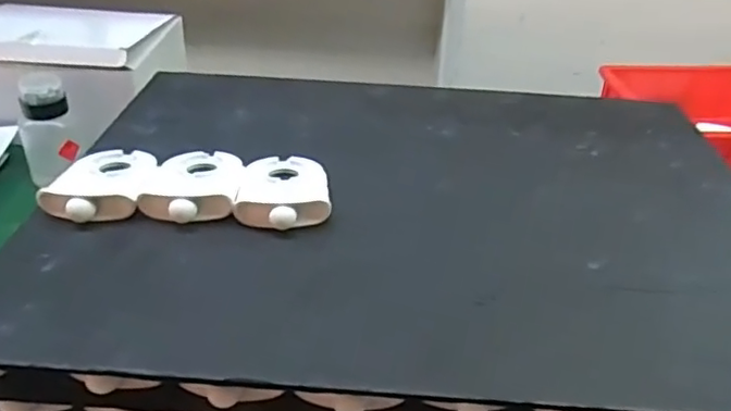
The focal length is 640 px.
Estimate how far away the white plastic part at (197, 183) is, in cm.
42.1
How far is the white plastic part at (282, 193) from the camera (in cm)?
41.9
